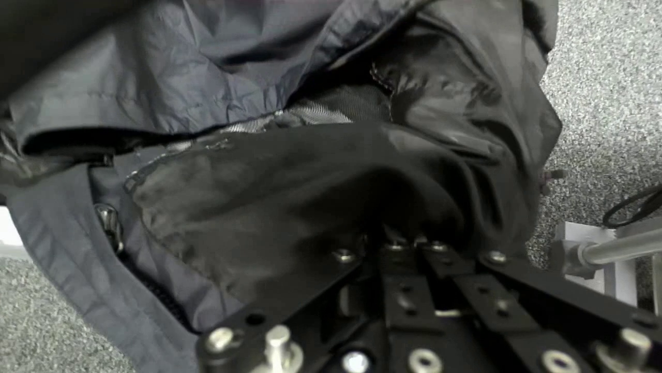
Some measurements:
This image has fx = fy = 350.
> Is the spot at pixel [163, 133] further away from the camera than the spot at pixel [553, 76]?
no
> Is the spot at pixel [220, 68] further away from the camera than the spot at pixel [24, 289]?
no
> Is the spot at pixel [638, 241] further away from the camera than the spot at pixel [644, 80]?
no
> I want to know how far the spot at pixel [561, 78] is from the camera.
1.020 m
